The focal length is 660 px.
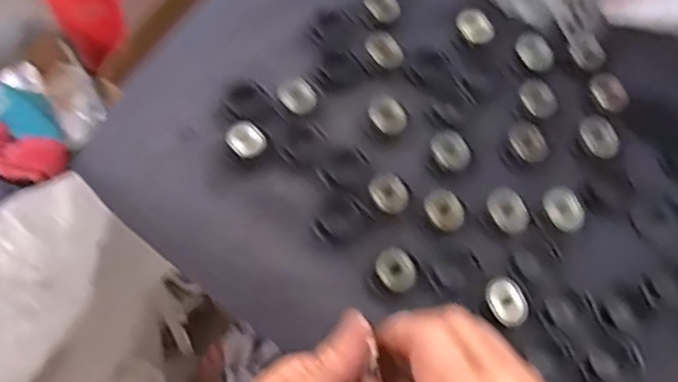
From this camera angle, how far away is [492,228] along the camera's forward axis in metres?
0.413

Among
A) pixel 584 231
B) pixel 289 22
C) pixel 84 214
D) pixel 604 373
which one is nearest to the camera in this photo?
pixel 604 373

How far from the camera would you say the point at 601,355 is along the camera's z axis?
0.377 meters

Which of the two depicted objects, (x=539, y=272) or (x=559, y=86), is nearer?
(x=539, y=272)

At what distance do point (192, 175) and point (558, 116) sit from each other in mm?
249

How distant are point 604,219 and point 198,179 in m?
0.262

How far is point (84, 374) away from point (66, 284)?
0.123 metres

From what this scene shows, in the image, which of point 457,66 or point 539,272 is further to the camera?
point 457,66

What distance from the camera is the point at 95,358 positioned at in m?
0.610

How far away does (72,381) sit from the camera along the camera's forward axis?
0.611 metres

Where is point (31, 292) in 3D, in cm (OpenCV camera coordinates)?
(-25.4, 8.4, 54.3)

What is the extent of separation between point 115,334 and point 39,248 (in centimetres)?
10.7

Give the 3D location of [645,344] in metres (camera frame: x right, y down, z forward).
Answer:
(0.175, 0.088, 0.376)

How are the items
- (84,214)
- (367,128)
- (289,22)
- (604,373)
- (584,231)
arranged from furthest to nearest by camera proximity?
(84,214), (289,22), (367,128), (584,231), (604,373)

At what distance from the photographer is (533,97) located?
442 millimetres

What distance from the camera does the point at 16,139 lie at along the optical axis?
87.4 centimetres

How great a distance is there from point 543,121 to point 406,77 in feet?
0.325

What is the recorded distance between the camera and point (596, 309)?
0.389m

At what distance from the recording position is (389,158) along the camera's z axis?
0.449 metres

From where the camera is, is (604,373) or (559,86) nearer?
(604,373)

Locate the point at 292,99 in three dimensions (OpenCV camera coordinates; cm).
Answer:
(-3.2, -6.2, 44.8)

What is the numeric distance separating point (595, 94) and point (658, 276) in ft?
0.429

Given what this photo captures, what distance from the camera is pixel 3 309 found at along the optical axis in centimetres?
52.8
